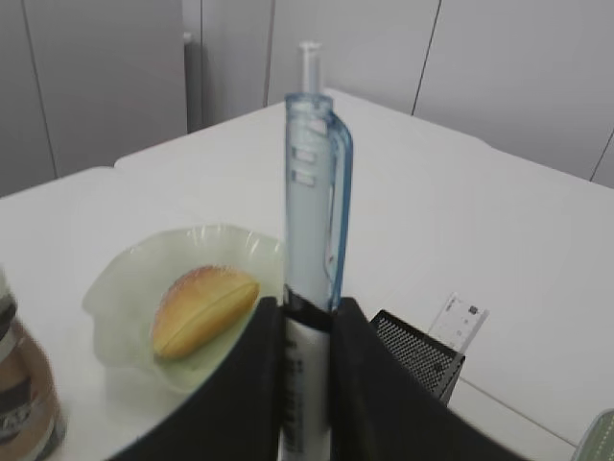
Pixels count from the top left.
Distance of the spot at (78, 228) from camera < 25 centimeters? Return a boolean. False
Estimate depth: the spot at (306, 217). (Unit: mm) Depth: 101 millimeters.
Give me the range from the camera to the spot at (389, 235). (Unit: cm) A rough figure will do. I'd estimate 67 centimeters.
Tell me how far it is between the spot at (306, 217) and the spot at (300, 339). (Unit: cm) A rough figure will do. 3 centimeters
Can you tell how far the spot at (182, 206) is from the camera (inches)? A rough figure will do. Approximately 27 inches.
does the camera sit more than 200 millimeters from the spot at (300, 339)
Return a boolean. False
